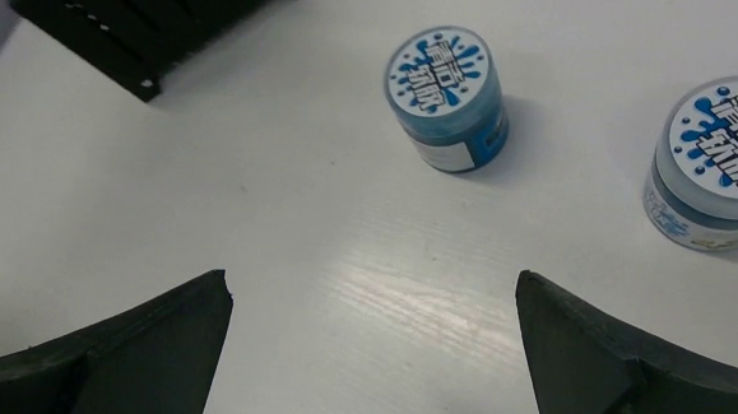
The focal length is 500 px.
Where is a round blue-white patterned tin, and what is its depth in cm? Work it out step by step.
Location: (444, 89)
Edge pixels: (425, 30), (465, 170)
Span in the image = √((465 - 425)² + (170 - 30)²) = 146 px
True span ≈ 8.7 cm
Depth = focal length × true span / span in the image = 500 × 8.7 / 146 = 29.8 cm
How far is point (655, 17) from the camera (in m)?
0.32
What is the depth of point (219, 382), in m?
0.34
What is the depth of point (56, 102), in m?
0.51
